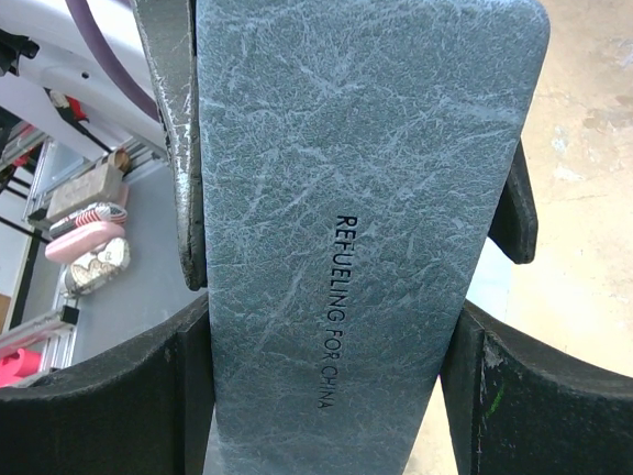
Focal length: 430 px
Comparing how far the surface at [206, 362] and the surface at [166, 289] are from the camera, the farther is the surface at [166, 289].
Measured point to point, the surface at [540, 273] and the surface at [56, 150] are 129.5cm apart.
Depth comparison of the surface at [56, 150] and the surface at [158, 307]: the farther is the surface at [56, 150].
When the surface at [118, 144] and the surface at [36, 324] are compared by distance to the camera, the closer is the surface at [36, 324].
